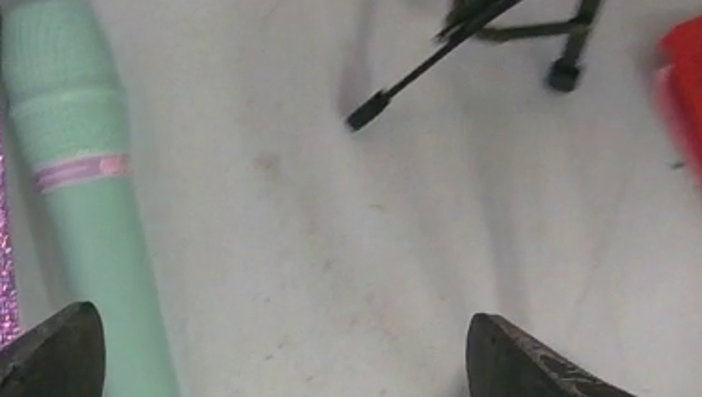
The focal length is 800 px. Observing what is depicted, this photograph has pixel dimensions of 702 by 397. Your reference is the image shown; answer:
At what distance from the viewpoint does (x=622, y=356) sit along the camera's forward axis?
41.7 cm

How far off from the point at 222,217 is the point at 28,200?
0.264 ft

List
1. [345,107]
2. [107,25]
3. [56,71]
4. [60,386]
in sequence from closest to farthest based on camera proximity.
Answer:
[60,386], [56,71], [107,25], [345,107]

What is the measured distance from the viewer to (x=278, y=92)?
365 millimetres

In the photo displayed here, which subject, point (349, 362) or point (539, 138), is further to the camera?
point (539, 138)

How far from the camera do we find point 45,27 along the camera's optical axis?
28.7cm

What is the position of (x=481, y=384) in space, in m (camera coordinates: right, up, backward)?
(0.022, -0.033, -0.140)

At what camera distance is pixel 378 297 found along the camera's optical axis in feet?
1.206

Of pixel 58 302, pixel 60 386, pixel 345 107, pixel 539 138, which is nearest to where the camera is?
pixel 60 386

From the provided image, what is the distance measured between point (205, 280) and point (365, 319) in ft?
0.250

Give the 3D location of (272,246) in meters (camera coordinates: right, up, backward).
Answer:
(-0.035, -0.022, -0.351)

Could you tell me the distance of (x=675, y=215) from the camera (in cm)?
44.8

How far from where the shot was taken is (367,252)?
36.9 centimetres

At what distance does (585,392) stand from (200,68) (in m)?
0.279

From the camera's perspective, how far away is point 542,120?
0.423m

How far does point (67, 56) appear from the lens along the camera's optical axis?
0.287 metres

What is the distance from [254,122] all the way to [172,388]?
4.91 inches

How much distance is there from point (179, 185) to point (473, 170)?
0.482ft

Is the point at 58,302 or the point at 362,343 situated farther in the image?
the point at 362,343

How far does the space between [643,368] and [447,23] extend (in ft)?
0.666

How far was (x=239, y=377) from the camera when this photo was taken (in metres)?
0.334

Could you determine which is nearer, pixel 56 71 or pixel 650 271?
pixel 56 71

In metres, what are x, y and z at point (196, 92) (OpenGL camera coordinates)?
(-0.068, 0.046, -0.349)
